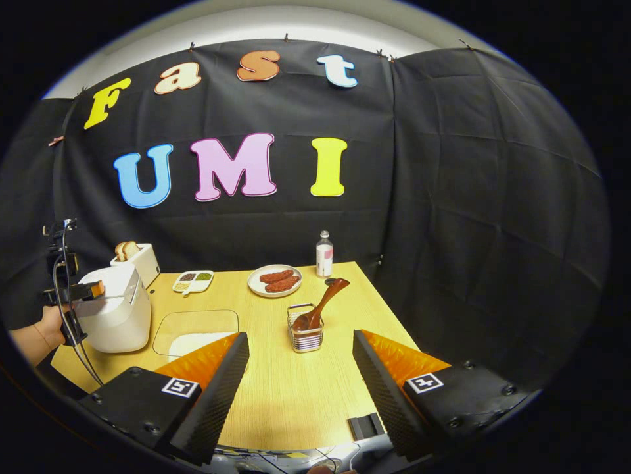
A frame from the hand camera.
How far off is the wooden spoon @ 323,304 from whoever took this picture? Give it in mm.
Roughly 452 mm.

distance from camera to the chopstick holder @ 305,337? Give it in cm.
Roughly 42.9 cm.

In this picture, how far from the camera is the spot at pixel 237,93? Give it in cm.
Roughly 67.8 cm.

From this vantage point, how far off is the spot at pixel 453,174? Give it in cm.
Roughly 73.0 cm.

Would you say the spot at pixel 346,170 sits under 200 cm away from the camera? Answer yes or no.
Yes.

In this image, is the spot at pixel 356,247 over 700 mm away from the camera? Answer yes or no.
Yes.

